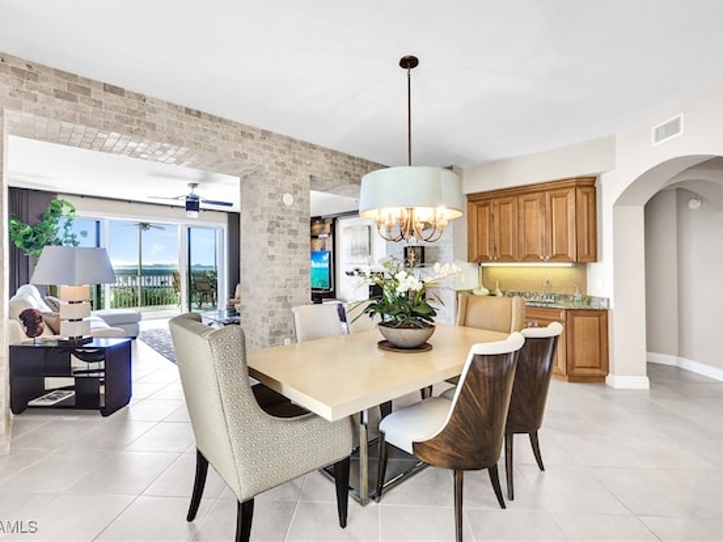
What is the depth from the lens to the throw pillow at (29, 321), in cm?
324.0
